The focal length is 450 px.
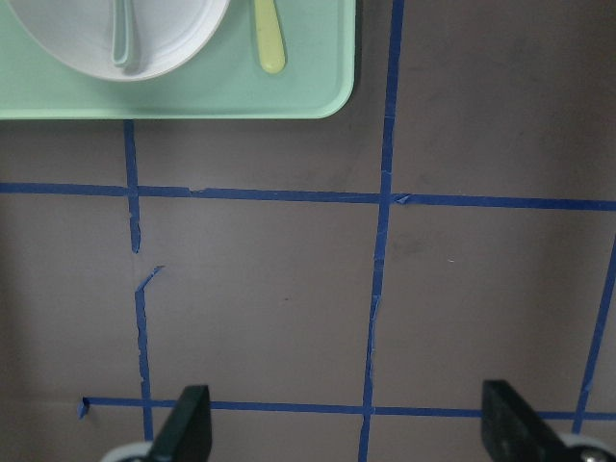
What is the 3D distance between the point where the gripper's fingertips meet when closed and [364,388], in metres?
0.348

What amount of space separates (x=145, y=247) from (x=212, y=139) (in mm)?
129

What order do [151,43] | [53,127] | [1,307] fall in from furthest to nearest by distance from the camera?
[1,307]
[53,127]
[151,43]

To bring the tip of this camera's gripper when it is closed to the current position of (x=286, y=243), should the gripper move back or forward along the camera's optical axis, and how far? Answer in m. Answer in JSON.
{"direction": "forward", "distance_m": 0.283}

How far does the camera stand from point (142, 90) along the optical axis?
40.3 cm

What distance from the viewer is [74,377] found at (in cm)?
48.4

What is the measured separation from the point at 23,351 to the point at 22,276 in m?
0.087

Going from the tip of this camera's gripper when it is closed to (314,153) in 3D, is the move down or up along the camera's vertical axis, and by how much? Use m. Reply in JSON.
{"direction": "up", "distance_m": 0.132}

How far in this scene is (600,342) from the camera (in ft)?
1.542

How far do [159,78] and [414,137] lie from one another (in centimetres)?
23.8

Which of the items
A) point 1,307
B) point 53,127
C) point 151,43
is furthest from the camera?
point 1,307

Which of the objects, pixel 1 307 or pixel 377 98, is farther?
pixel 1 307

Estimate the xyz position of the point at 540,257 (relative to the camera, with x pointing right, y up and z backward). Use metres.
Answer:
(0.231, -0.025, -0.446)

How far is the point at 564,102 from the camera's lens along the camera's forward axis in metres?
0.407

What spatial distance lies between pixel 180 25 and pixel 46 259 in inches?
10.42

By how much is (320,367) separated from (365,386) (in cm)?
5.5

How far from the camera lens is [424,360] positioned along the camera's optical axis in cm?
47.7

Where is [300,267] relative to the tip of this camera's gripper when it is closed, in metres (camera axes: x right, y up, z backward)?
(-0.021, 0.023, -0.290)

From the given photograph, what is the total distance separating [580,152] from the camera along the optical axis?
0.418 meters

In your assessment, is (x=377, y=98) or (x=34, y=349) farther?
(x=34, y=349)

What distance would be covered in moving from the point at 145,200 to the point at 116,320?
0.438ft

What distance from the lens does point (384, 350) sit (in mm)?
474

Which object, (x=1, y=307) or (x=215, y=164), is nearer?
(x=215, y=164)

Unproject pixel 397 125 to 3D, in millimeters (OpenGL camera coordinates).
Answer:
(81, 99, -413)

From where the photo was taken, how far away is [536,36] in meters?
0.392

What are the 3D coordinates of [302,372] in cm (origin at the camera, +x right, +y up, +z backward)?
(-0.7, -15.1, -48.2)

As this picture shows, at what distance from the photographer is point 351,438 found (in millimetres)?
503
